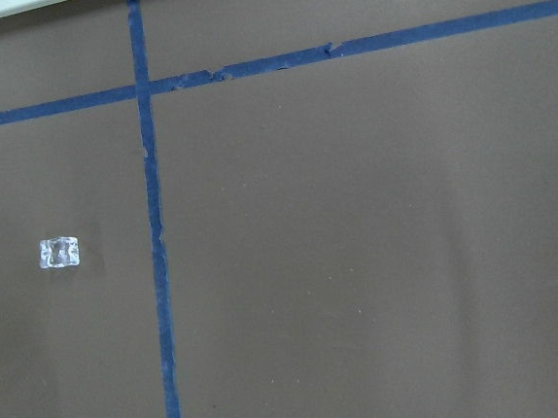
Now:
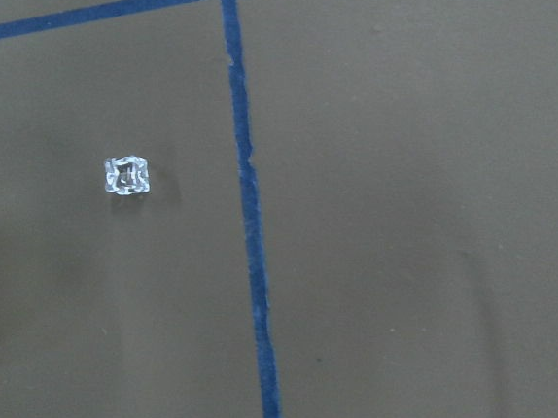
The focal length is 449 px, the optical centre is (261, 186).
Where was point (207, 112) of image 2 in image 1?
[126, 196]
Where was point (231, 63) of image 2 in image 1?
[146, 155]
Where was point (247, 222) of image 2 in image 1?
[158, 290]
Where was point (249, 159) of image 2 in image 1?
[160, 237]
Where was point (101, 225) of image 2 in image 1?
[41, 292]
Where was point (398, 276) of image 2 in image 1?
[279, 337]
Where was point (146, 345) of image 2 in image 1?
[77, 394]
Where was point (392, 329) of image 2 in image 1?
[274, 381]
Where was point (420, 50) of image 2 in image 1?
[297, 144]
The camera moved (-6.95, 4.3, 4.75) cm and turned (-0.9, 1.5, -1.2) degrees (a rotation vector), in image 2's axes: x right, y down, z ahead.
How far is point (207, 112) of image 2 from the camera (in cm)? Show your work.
Same point in image 1: (126, 196)
Lens distortion: small
Without the rotation = (126, 196) rotated by (0.9, -1.5, 1.2) degrees = (113, 186)
Disparity in x = 113 - 207 = -94 px
Pixels from centre = 113 - 261 = -148 px
Depth = (focal length * move right - pixels from centre * move ahead) / disparity = (449 * (-6.95) - (-148) * 4.75) / (-94) = (-3120.55 - (-703)) / (-94) = -2417.55 / (-94) = 25.7 cm
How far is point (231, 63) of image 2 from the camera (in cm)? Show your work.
Same point in image 1: (146, 155)
Lens distortion: small
Without the rotation = (146, 155) rotated by (0.9, -1.5, 1.2) degrees = (134, 145)
Disparity in x = 134 - 231 = -97 px
Pixels from centre = 134 - 261 = -127 px
Depth = (focal length * move right - pixels from centre * move ahead) / disparity = (449 * (-6.95) - (-127) * 4.75) / (-97) = (-3120.55 - (-603.25)) / (-97) = -2517.3 / (-97) = 26.0 cm
